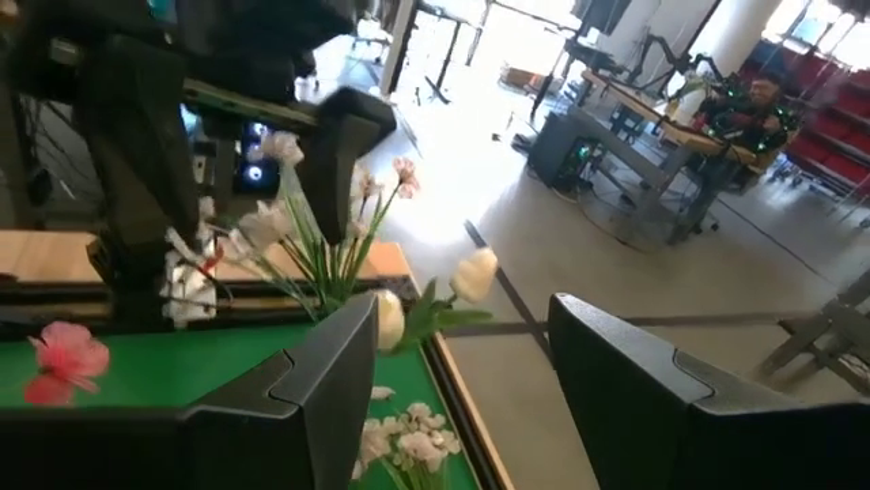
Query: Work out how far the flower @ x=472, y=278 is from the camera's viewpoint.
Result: 322 mm
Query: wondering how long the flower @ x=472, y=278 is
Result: 42 mm
